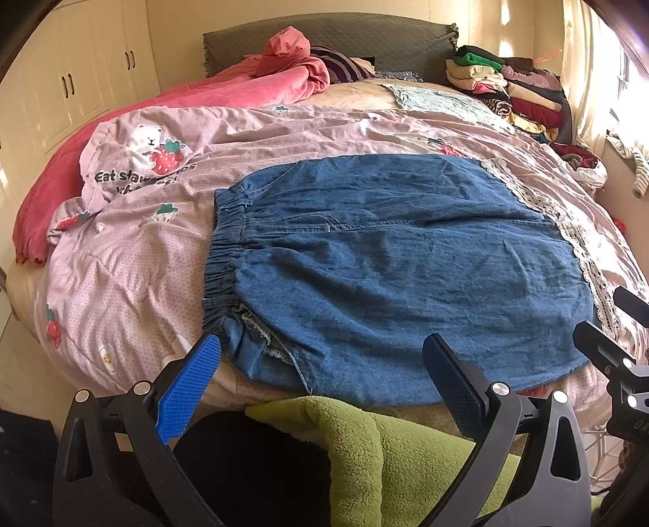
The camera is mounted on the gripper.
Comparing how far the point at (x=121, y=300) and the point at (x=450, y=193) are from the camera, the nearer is the point at (x=121, y=300).
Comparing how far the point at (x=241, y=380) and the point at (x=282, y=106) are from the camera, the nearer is the point at (x=241, y=380).
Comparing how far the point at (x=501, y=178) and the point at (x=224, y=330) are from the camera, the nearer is the point at (x=224, y=330).
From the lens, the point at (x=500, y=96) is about 41.1 inches away.
